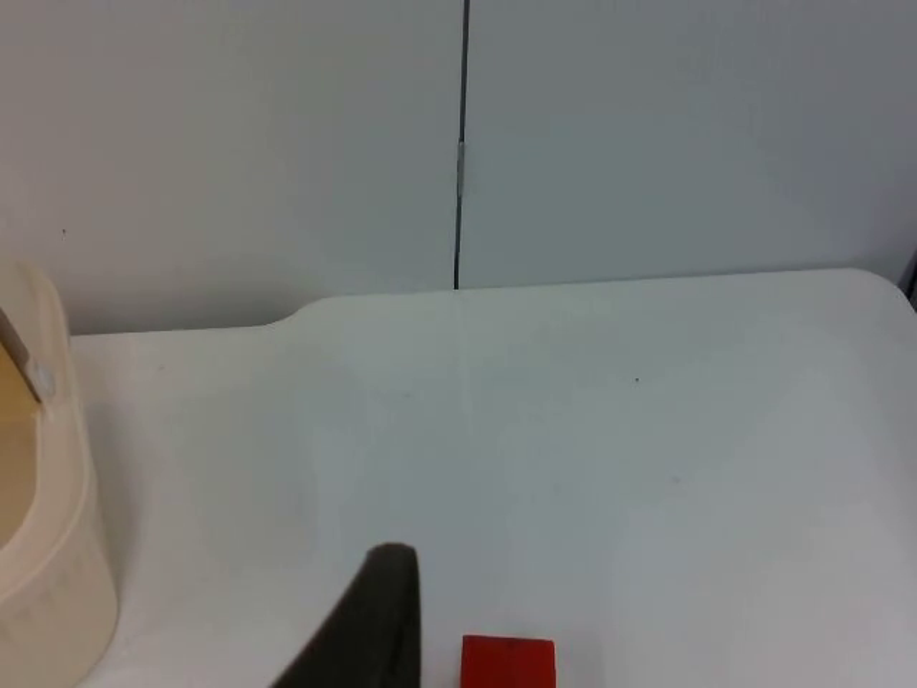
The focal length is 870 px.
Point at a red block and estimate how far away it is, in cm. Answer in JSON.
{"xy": [509, 665], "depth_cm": 45.4}
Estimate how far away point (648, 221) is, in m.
0.681
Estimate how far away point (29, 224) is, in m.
0.610
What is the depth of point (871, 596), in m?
0.538
